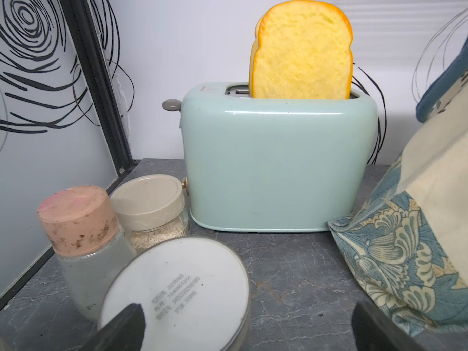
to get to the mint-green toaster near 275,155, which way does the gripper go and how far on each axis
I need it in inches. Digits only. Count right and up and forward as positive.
(1.2, 0.2, 6.6)
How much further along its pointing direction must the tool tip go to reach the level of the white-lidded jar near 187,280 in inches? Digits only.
1.5
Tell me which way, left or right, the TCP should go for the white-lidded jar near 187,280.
left
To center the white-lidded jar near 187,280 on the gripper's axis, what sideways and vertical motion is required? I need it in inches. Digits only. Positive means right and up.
(-1.5, -1.0)
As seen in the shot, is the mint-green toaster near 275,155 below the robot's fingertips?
no
